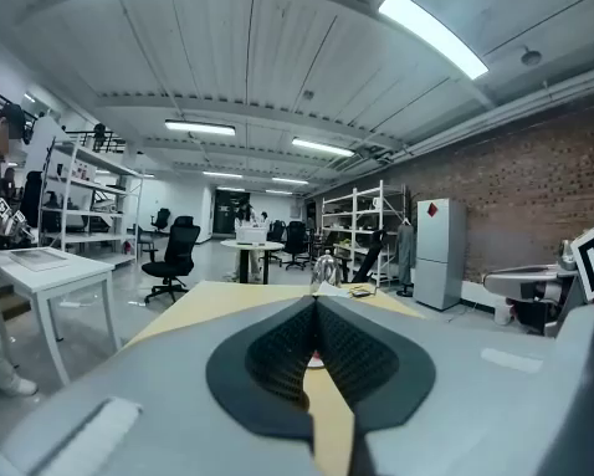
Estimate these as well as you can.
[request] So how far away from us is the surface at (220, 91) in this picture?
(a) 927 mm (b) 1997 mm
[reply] b
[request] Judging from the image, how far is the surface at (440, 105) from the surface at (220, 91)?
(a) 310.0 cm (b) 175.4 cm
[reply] a
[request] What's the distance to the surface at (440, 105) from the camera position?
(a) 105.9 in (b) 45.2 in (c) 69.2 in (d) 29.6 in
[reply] c
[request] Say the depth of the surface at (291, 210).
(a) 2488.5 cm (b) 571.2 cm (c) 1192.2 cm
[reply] b
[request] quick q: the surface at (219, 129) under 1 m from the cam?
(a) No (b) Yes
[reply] a
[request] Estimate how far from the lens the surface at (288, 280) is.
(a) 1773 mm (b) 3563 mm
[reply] b
